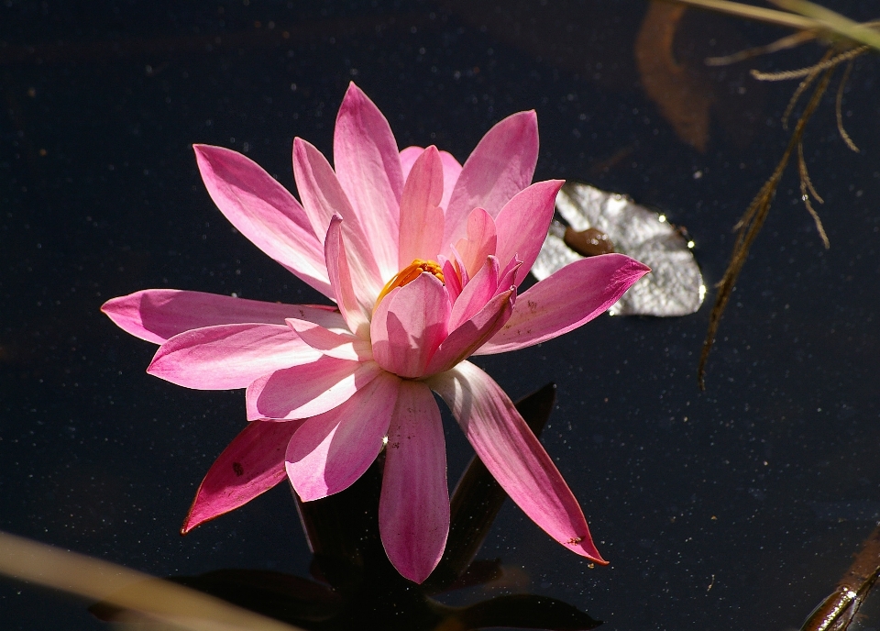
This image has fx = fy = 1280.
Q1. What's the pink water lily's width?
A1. 144 millimetres

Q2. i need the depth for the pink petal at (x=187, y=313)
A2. 365 millimetres

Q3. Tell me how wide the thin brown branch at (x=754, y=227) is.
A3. 6 millimetres

